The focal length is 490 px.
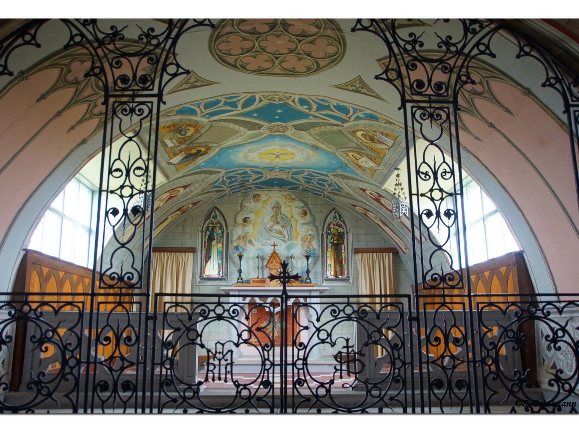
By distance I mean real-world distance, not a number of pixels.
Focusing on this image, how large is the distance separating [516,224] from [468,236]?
9.33 feet

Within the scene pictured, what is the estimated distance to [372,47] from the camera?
569 cm

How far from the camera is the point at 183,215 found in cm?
1302

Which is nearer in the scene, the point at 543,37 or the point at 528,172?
the point at 543,37

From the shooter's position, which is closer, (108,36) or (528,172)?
(108,36)

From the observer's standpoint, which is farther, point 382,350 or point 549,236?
point 382,350

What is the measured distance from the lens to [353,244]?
43.5 feet

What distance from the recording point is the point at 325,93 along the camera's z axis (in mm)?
6857

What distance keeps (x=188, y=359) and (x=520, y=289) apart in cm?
470

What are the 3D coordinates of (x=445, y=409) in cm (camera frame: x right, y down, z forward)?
(172, 212, 540)

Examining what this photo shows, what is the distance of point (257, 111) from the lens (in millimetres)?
7929

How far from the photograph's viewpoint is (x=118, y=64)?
13.6ft

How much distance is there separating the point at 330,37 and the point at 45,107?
329cm

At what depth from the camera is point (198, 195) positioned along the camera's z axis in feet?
39.9

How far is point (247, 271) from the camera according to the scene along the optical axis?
13.1 m

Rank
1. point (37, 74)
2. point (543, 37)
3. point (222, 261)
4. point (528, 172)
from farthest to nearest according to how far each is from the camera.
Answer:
point (222, 261) → point (528, 172) → point (37, 74) → point (543, 37)

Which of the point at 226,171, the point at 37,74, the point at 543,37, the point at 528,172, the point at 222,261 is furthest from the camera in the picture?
the point at 222,261

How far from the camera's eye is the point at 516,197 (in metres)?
6.42

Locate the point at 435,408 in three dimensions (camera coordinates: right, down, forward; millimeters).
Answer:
(1651, 2159, 5545)

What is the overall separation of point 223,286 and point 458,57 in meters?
9.89

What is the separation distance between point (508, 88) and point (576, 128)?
52.8 inches

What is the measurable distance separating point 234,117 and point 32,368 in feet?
15.1

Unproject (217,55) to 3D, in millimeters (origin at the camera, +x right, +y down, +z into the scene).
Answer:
(-861, -1926, 5872)
